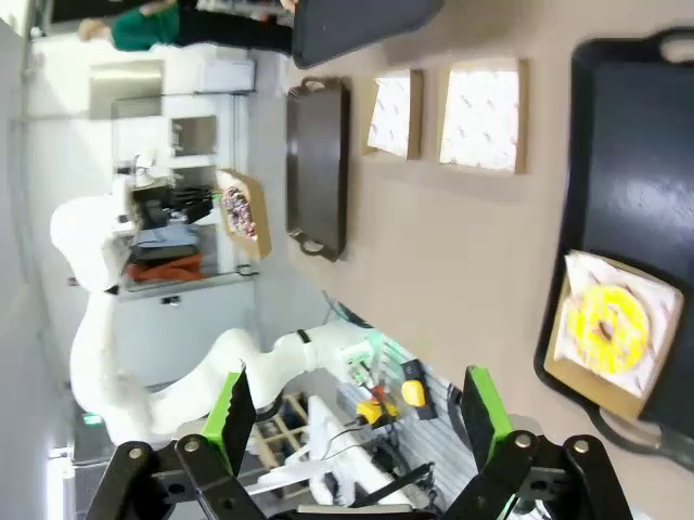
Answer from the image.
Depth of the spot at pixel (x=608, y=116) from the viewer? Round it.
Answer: 0.3 meters
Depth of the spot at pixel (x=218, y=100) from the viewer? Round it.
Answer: 3.7 meters
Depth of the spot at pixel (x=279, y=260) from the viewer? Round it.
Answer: 3.6 meters
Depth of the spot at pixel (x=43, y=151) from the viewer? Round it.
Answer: 2.9 meters
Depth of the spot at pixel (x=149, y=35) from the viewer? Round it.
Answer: 2.0 meters
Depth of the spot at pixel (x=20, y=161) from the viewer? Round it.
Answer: 2.7 meters
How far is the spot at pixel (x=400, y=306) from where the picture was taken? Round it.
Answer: 0.7 meters
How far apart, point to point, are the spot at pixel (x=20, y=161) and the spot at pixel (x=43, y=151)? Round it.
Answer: 0.3 meters
